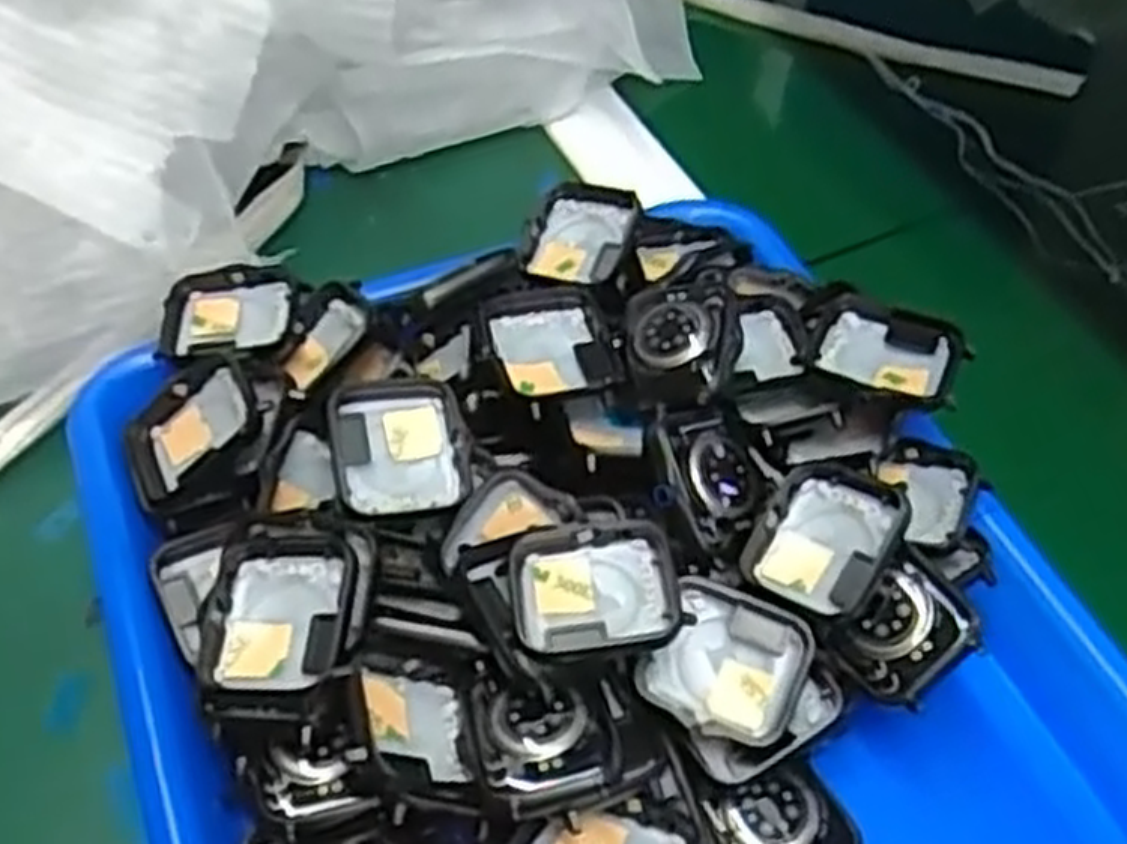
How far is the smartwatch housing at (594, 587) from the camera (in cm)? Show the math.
Edges: (509, 587), (678, 587)
True size: about 4.5 cm
Size in the image = 678 - 509 = 169 px
Focal length: about 1200 px
Depth = focal length * true size / size in the image = 1200 * 4.5 / 169 = 32.0 cm
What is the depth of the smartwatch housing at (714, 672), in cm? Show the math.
Edges: (640, 661), (789, 724)
True size: about 4.4 cm
Size in the image = sqrt((789 - 640)^2 + (724 - 661)^2) = 162 px
Depth = focal length * true size / size in the image = 1200 * 4.4 / 162 = 32.6 cm
